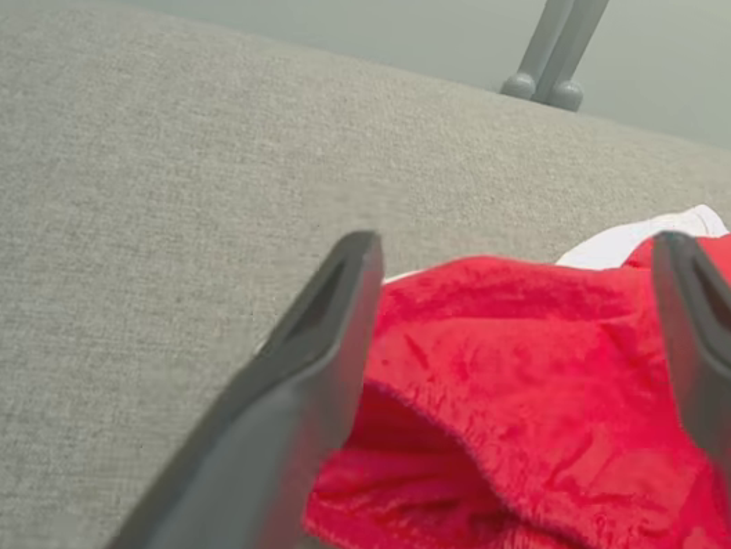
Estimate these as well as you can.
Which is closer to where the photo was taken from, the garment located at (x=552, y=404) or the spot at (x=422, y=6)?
The garment located at (x=552, y=404)
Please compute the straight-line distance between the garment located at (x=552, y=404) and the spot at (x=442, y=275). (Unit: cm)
Approximately 5.6 cm
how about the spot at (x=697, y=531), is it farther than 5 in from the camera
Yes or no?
Yes
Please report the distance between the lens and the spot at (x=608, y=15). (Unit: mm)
Approximately 703 mm
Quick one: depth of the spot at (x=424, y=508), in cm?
Approximately 19.9 cm
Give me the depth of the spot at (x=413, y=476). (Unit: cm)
Approximately 20.0 cm
